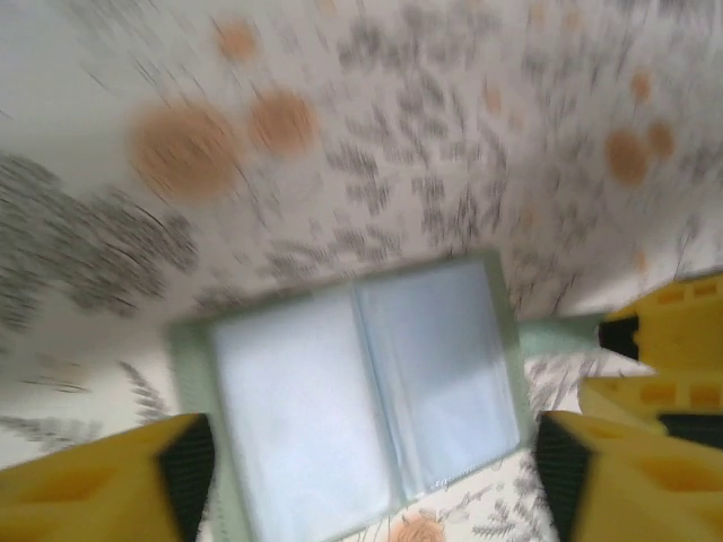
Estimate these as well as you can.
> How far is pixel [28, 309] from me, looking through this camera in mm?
It's about 149 millimetres away.
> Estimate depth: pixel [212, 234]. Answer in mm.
175 millimetres from the camera.
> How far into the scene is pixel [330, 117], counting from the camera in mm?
Looks like 199 millimetres.
